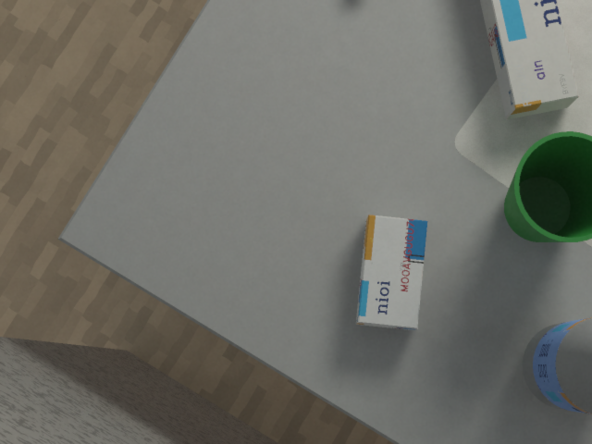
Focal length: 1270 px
| the box @ (391,272) camera depth (millimetres) | 864 |
| the cup @ (553,191) depth from viewpoint (millimetres) | 898 |
| viewer distance to the spot at pixel (56,231) (millimetres) | 1669 |
| sensor-to-spot at pixel (406,252) distance (millimetres) | 865 |
| the box @ (391,272)–the cup @ (553,191) distance (millimetres) | 134 |
| 3D distance between the spot at pixel (467,321) and the spot at pixel (406,252) (millimetres) | 72 |
| camera-to-spot at pixel (467,321) distance (millimetres) | 892 |
